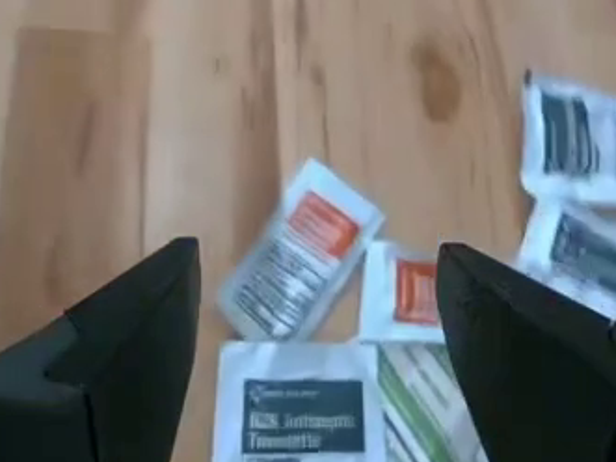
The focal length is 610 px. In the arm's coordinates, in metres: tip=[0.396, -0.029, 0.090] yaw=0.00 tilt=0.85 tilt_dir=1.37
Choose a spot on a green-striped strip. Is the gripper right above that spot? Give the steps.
Green-striped strip: at (419, 420)
Spot straight below the gripper: (253, 355)
Error right in the image ~ 0.052 m
Error up in the image ~ -0.017 m
Image right, in the arm's axes = (cos(yaw), sin(yaw)) = (cos(0.00), sin(0.00)) = (1.000, 0.000)
Image up, in the arm's axes = (-sin(yaw), cos(yaw)) = (0.000, 1.000)
Move = error right * image right + error up * image up = 0.052 * (1.000, 0.000) + (-0.017) * (0.000, 1.000) = (0.052, -0.017) m
Goal = tip + move = (0.396, -0.029) + (0.052, -0.017) = (0.448, -0.046) m
Distance to move = sqrt(0.052**2 + (-0.017)**2) = 0.055 m
Lined up (within 0.02 m)? 0.055 >= 0.02, so no
